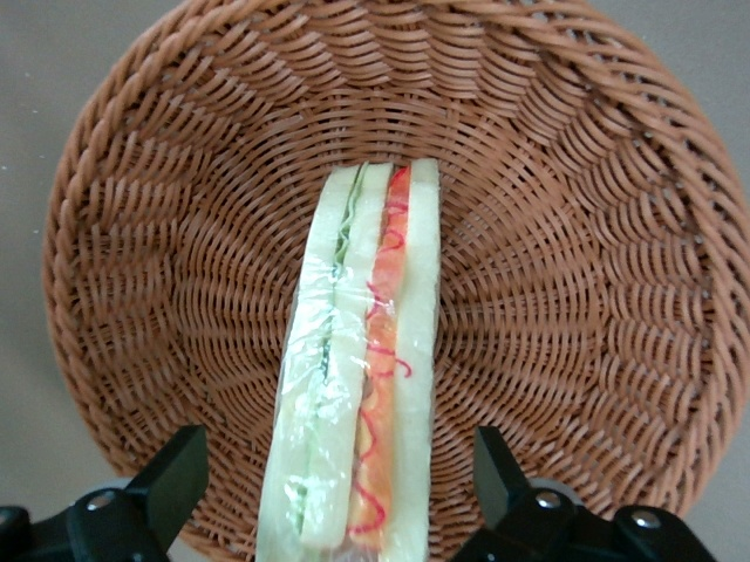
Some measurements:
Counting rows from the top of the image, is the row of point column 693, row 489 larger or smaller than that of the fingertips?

larger

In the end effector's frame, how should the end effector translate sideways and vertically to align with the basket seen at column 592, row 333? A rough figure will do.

11cm right / 2cm up

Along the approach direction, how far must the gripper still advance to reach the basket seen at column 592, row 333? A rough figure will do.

6cm

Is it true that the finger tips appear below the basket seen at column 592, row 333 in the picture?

yes

